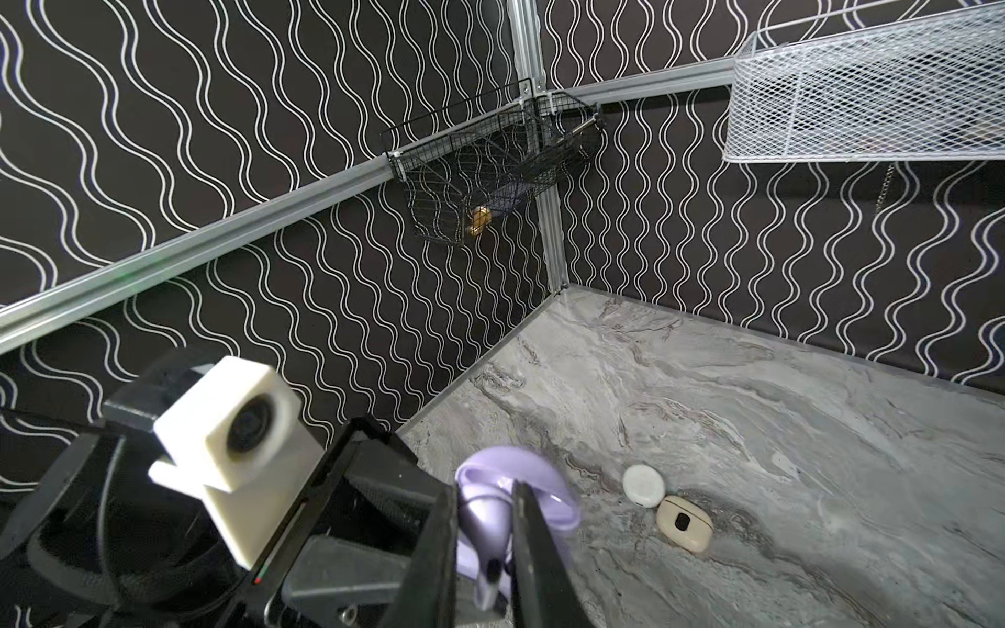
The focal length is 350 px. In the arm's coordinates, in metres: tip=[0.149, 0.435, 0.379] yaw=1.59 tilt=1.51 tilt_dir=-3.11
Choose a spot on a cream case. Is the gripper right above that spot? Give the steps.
Cream case: at (684, 524)
Going straight down, the gripper lands at: (479, 504)
Gap right in the picture: about 0.152 m
Gap up in the picture: about 0.163 m, after correcting for the viewing angle (in raw pixels, the point is below the landing spot)
Picture right, in the arm's axes = (cos(yaw), sin(yaw)) = (cos(1.59), sin(1.59)) = (-0.019, 1.000)
Picture up, in the arm's axes = (-sin(yaw), cos(yaw)) = (-1.000, -0.019)
Move = gap right * picture right + gap up * picture up = 0.152 * (-0.019, 1.000) + 0.163 * (-1.000, -0.019) = (-0.166, 0.149) m
New position = tip + move = (0.149, 0.435) + (-0.166, 0.149) = (-0.017, 0.584) m
Distance to move = sqrt((-0.166)^2 + 0.149^2) = 0.223 m
Lined up (within 0.02 m)? 0.223 >= 0.02, so no
